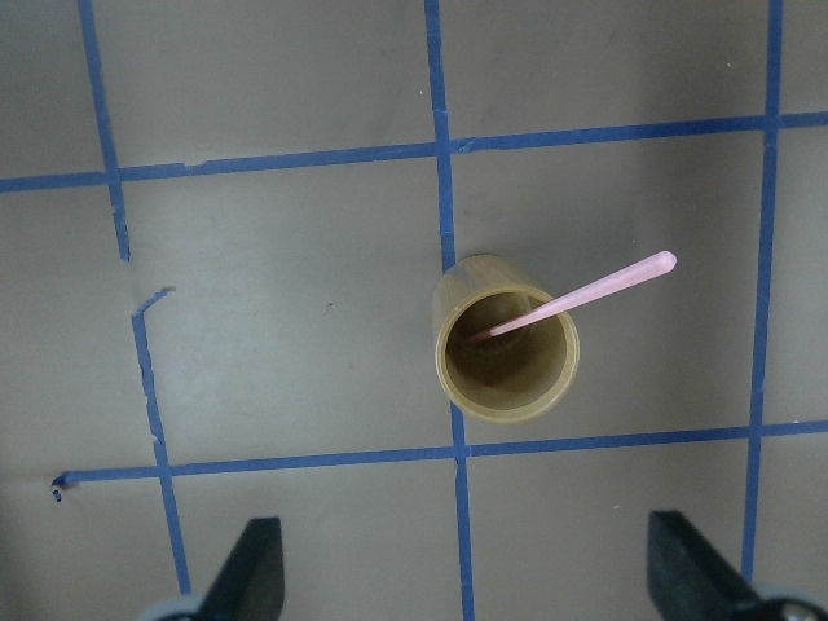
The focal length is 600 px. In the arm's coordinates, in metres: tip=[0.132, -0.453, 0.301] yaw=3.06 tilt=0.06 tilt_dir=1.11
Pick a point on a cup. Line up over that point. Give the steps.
Cup: at (510, 378)
Spot straight below the gripper: (446, 364)
Offset right in the picture ≈ 0.043 m
Offset up in the picture ≈ -0.025 m
Picture right, in the arm's axes = (cos(yaw), sin(yaw)) = (cos(3.06), sin(3.06)) = (-0.997, 0.082)
Picture up, in the arm's axes = (-sin(yaw), cos(yaw)) = (-0.082, -0.997)
Move = offset right × picture right + offset up × picture up = 0.043 × (-0.997, 0.082) + (-0.025) × (-0.082, -0.997) = (-0.041, 0.028) m
Target = tip + move = (0.132, -0.453) + (-0.041, 0.028) = (0.091, -0.425) m
Length of the move = √((-0.041)² + 0.028²) = 0.050 m
Lined up already (within 0.02 m)? 0.050 ≥ 0.02, so no
